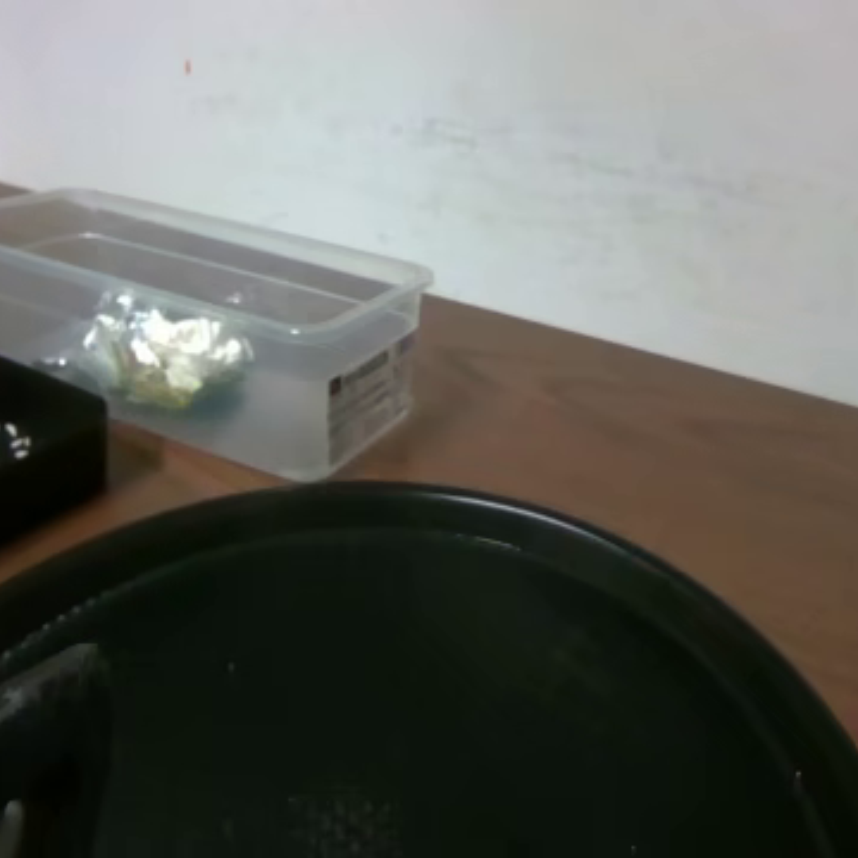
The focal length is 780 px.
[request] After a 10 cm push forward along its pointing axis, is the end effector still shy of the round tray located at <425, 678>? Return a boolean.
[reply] True
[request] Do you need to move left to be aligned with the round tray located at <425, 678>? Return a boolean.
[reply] True
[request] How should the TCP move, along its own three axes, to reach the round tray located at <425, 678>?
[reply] Left 3.6 cm; down 15.6 cm; forward 17.5 cm
